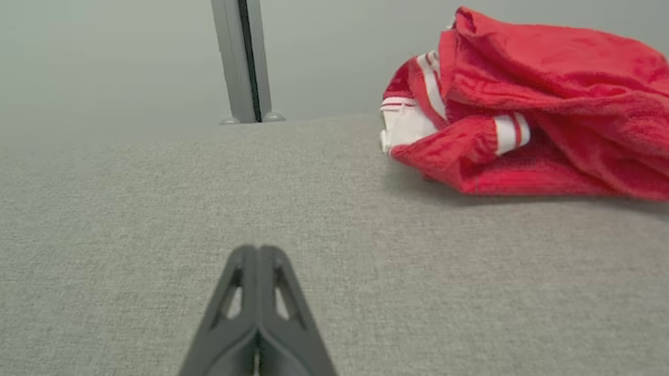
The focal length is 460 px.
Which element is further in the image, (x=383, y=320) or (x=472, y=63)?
(x=472, y=63)

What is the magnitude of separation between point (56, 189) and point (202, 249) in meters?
0.158

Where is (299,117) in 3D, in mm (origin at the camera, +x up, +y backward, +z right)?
(111, -735, -55)

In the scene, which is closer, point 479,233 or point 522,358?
point 522,358

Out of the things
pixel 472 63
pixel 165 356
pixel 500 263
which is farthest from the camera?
pixel 472 63

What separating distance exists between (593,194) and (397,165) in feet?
0.383

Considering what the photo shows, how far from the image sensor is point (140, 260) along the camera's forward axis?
0.252 meters

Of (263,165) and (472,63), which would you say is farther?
(263,165)

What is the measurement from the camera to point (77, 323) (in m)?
0.212

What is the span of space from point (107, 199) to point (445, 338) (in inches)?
9.54

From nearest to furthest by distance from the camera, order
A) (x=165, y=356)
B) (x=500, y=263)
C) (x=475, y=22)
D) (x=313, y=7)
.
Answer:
(x=165, y=356) → (x=500, y=263) → (x=475, y=22) → (x=313, y=7)

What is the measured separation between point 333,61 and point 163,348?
0.561 m

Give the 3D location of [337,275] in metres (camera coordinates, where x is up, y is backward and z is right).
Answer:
(-0.045, -0.240, 0.001)

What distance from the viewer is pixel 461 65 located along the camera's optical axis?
290 millimetres

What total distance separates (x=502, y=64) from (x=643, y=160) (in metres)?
0.090

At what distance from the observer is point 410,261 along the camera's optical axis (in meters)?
0.250

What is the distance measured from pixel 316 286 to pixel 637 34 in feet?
2.180

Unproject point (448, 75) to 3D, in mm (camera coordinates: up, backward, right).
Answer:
(68, -303, 68)

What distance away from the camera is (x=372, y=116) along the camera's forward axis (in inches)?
17.22

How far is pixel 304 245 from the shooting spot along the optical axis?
260 millimetres

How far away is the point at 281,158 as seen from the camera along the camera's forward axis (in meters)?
0.354

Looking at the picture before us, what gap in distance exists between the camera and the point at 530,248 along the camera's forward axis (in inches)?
10.22

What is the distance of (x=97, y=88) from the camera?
0.691 meters
